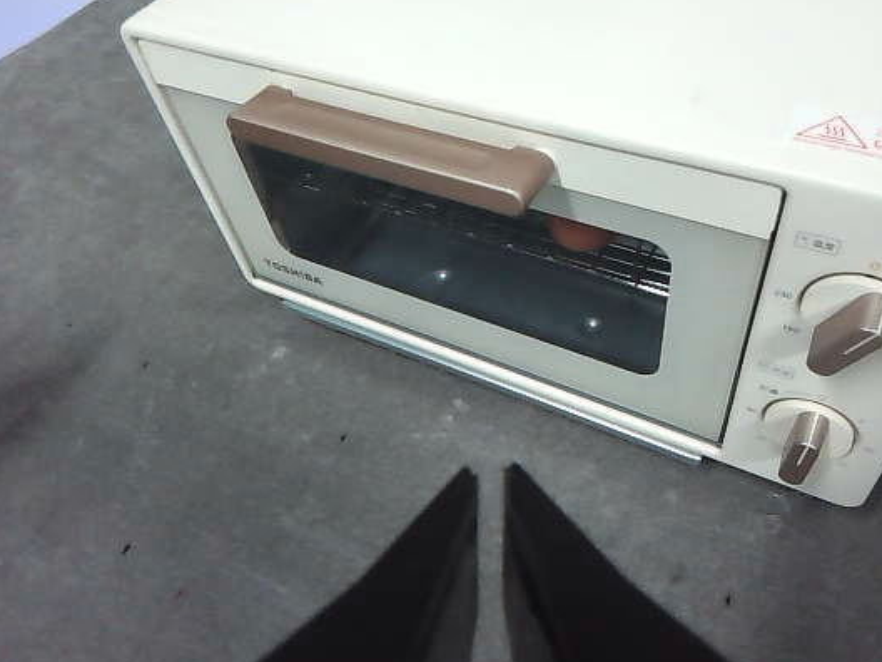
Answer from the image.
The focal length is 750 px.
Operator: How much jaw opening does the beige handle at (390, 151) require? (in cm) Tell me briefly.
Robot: In reality, the beige handle at (390, 151) is 2.3 cm wide.
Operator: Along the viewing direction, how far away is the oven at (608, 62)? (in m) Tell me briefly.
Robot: The z-distance from the camera to the oven at (608, 62) is 0.282 m.
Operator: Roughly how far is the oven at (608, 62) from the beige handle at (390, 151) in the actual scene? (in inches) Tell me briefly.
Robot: As the crow flies, the oven at (608, 62) to the beige handle at (390, 151) is 3.5 in.
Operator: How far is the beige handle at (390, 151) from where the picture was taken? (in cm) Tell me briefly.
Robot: Relative to the camera, the beige handle at (390, 151) sits at a depth of 28.2 cm.
